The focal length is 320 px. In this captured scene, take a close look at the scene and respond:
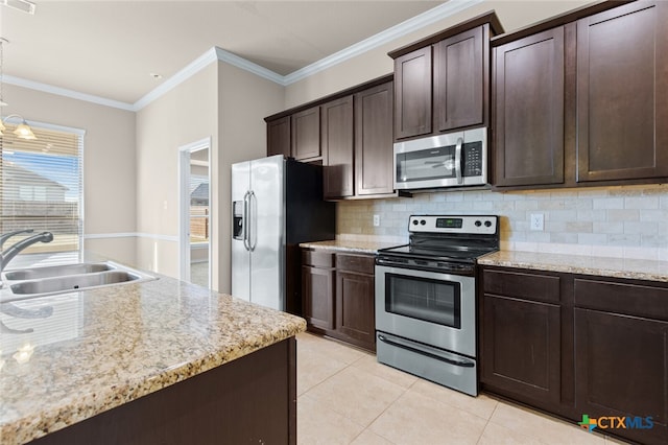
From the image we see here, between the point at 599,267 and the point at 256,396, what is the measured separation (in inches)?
75.1

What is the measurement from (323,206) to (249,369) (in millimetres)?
2839

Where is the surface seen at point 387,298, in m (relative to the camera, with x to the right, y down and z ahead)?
(0.43, 0.60, 2.58)

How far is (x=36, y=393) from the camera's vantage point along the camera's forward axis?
1.74ft

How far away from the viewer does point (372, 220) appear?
3.46 m

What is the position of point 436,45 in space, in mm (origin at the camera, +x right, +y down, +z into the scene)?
(805, -1385, 2541)

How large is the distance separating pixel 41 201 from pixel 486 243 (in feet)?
18.5

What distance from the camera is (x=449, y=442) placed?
5.71 feet

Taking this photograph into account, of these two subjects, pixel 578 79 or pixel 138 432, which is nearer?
pixel 138 432

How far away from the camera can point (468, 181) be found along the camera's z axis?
239cm

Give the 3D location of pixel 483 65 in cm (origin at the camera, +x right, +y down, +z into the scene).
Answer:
(108, -113, 233)

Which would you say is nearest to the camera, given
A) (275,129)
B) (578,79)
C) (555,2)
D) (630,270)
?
(630,270)

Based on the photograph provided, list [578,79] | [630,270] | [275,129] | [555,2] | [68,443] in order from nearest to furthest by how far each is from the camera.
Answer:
[68,443] < [630,270] < [578,79] < [555,2] < [275,129]

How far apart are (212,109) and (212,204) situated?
43.1 inches

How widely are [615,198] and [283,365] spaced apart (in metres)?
2.45

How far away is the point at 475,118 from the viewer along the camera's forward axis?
236 cm

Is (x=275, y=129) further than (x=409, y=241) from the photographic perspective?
Yes

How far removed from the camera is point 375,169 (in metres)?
3.07

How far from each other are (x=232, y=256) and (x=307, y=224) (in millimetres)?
983

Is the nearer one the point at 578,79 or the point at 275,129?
the point at 578,79

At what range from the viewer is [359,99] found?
3.16 m

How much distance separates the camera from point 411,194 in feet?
10.0

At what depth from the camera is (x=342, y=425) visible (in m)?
1.89
